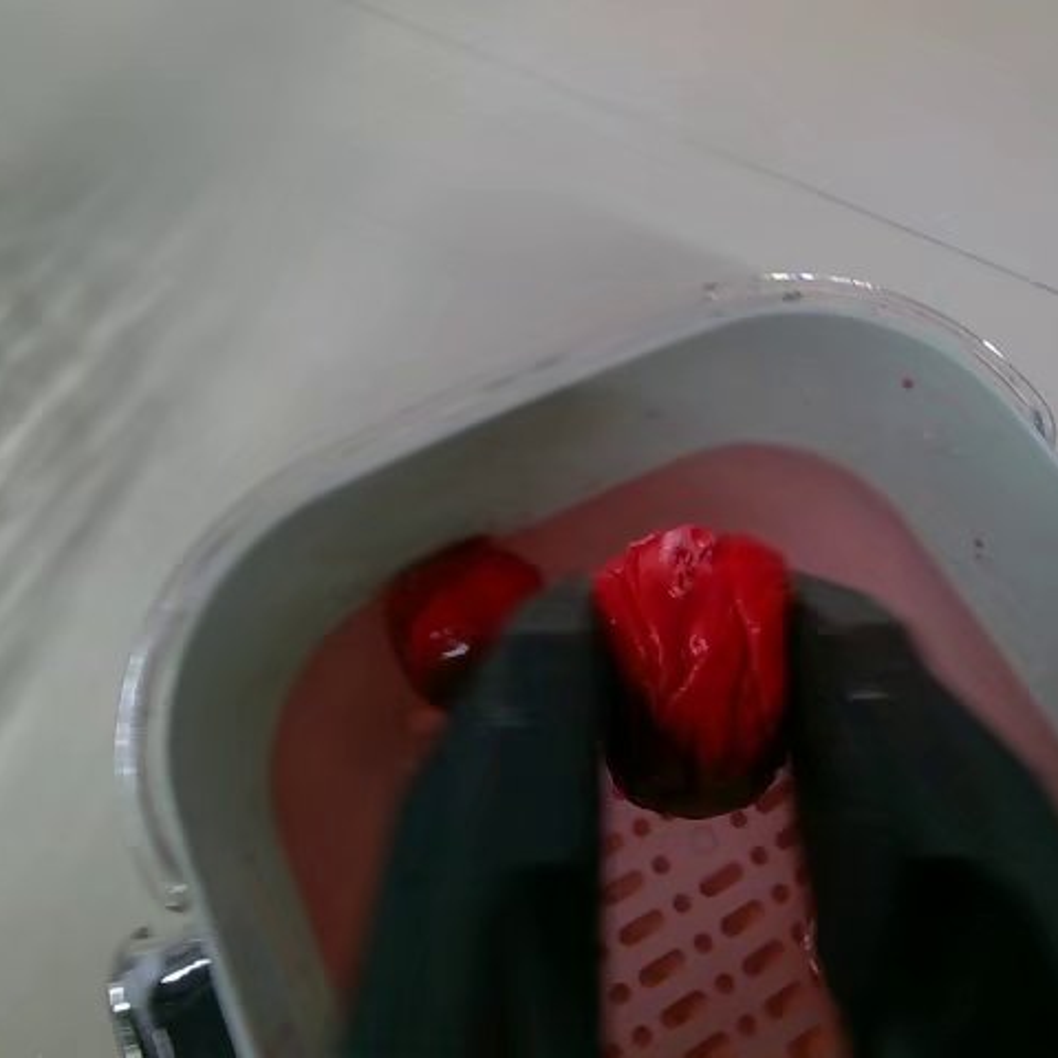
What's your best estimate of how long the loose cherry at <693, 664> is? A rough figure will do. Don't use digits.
three centimetres

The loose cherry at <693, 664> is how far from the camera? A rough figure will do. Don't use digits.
eight centimetres

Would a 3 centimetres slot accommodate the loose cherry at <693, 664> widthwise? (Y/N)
Y

